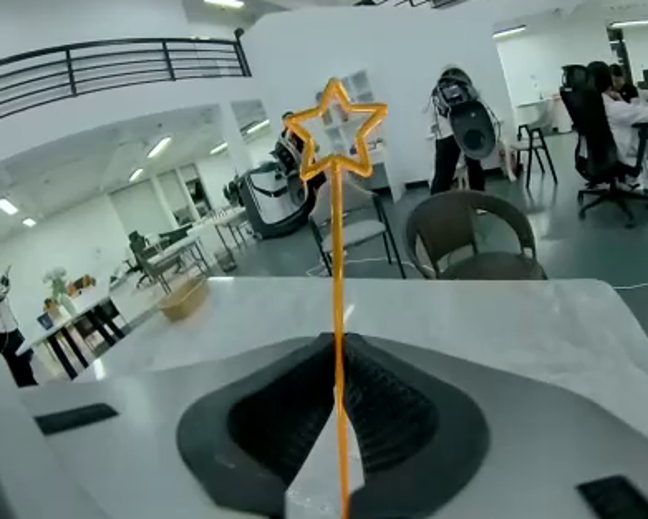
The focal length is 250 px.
<question>Say the depth of the spot at pixel 305,24. Report lengths in m.</question>
<answer>about 2.8 metres</answer>
<question>What's the distance to the spot at pixel 391,123 from the camera position in m?</question>
<answer>about 3.1 metres</answer>
<question>how far away is the spot at pixel 415,188 from the camera in this shot
Report lengths in m.</question>
<answer>about 3.4 metres</answer>
<question>Find the distance between the spot at pixel 350,125 and the camera. Report lengths in m.</question>
<answer>about 3.4 metres</answer>
<question>What's the camera depth reading for the spot at pixel 264,360 in m?</question>
<answer>about 0.5 metres</answer>
<question>How far from the spot at pixel 264,360 is the spot at pixel 265,199 in m?</question>
<answer>about 3.4 metres</answer>
<question>depth from camera for the spot at pixel 251,287
Report lengths in m.</question>
<answer>about 0.8 metres</answer>
